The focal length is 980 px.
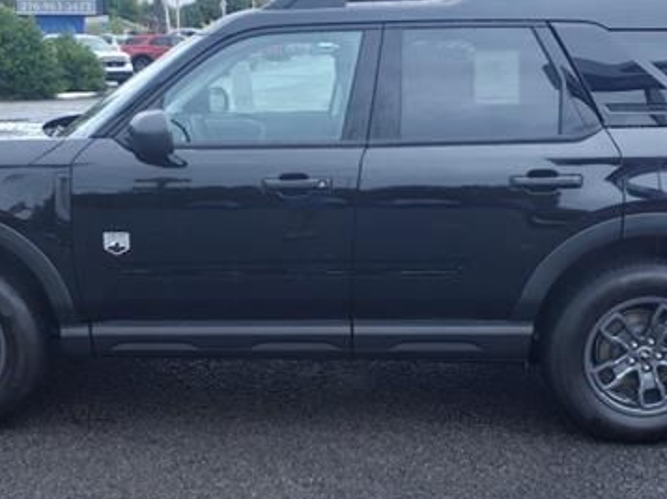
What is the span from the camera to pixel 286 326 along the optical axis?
4.20 m

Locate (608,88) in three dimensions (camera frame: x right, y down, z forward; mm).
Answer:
(1161, -680, 4160)

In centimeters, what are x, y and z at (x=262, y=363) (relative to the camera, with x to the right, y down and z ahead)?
(-38, 62, 528)

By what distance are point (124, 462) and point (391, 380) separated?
1.54 meters

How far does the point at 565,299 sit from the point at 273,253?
1.26 metres

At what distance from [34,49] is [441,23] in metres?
21.8

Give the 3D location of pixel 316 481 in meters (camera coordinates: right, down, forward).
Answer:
(-0.07, 0.92, 3.89)

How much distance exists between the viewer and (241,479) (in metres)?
3.91

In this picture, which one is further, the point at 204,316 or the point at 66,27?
the point at 66,27

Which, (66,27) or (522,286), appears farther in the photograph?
(66,27)

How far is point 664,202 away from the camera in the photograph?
13.4ft

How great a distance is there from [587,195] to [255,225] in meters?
1.38

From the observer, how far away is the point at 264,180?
4043 mm

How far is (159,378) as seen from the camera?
5047mm

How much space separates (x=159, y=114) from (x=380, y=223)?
1004 mm

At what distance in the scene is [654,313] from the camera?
4191mm

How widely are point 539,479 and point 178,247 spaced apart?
5.72ft

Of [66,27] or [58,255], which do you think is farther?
[66,27]

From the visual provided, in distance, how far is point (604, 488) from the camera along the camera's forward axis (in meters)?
3.85

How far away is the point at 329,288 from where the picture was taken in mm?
4151

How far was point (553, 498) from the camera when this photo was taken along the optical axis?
3768 mm
